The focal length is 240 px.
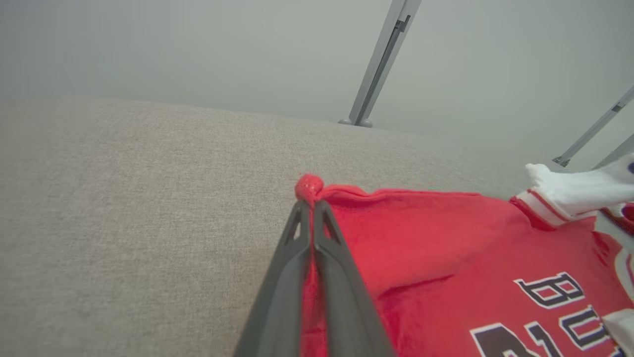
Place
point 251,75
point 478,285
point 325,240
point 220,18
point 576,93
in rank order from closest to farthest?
point 325,240
point 478,285
point 220,18
point 251,75
point 576,93

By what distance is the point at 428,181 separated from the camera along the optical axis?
0.288 m

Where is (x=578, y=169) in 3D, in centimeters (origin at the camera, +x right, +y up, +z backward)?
(108.1, 7.5, -95.2)

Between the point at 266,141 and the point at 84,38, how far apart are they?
480 millimetres

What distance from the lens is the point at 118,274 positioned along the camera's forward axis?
132 millimetres

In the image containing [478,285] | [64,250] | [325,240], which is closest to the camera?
[325,240]

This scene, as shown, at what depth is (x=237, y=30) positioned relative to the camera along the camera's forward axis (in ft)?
1.596

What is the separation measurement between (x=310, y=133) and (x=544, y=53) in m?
0.815

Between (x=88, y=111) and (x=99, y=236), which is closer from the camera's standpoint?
(x=99, y=236)

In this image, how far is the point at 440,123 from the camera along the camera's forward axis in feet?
2.561

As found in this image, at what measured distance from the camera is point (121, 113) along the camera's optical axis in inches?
10.06

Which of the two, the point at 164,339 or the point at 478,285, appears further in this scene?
the point at 478,285

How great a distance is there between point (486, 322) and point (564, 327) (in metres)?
0.075

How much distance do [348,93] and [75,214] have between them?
607 mm

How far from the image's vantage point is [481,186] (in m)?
0.311

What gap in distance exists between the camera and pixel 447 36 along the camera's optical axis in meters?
0.593

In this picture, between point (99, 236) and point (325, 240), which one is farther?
point (99, 236)

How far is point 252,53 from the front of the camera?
1.714 ft

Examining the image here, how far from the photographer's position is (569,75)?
72.7 cm

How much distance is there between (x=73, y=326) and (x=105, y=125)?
0.200 meters

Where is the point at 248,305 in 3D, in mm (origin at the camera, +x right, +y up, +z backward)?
(-40, -68, -138)

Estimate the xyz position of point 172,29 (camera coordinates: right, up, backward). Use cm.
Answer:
(-28.6, 30.9, -45.9)

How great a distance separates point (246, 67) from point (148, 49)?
19.4cm
